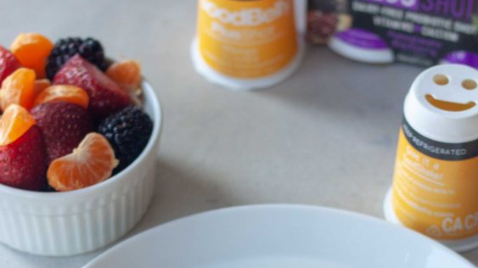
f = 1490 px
How far is the goodbelly bottle at [448, 159] from where the picture was taken?
[a] 18.4 centimeters
[b] 59.2 centimeters
[c] 106.3 centimeters
[d] 33.0 centimeters
b
